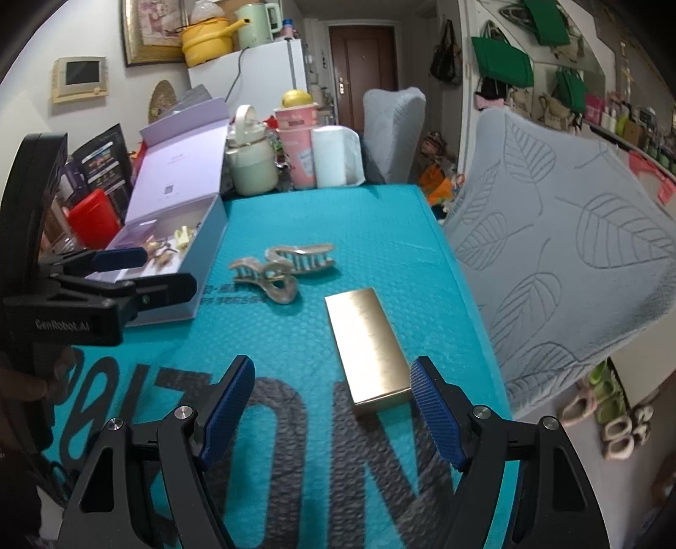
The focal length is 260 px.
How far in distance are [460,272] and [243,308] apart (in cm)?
25.0

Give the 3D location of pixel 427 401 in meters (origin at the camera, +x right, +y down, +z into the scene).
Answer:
(0.038, 0.046, 0.093)

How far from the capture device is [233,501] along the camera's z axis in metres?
0.14

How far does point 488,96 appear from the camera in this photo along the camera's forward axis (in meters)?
1.15

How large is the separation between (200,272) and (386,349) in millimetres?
247

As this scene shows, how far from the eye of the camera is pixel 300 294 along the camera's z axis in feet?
0.93

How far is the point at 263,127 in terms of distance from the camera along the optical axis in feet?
1.41

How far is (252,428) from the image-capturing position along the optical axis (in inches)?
7.11

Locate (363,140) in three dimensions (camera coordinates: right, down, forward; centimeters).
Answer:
(11.0, -53.6, 83.2)

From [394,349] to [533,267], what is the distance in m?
0.21

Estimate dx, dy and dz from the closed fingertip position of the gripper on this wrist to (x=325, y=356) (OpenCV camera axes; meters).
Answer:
(-0.008, 0.024, 0.097)

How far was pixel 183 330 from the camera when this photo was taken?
260mm

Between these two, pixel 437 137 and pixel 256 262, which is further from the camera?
pixel 437 137

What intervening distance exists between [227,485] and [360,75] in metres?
4.12

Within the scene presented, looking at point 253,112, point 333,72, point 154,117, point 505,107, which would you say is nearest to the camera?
point 253,112

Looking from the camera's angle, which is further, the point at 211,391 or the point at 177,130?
the point at 177,130

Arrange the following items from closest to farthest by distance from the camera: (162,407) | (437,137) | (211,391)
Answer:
(211,391) < (162,407) < (437,137)

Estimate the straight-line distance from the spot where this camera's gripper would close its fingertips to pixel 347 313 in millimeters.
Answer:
83

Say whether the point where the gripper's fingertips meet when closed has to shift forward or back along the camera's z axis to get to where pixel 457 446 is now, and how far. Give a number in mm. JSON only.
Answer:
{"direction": "back", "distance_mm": 66}

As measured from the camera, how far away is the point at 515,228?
0.29m

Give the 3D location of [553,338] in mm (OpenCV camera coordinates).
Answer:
(217, 49, 185)

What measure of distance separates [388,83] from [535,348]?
13.155 ft

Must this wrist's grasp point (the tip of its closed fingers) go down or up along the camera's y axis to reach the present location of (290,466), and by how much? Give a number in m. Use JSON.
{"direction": "down", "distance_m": 0.094}

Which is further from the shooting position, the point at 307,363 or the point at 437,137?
the point at 437,137

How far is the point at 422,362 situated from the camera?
107 mm

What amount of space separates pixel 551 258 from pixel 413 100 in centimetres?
44.4

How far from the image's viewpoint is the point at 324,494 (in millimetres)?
139
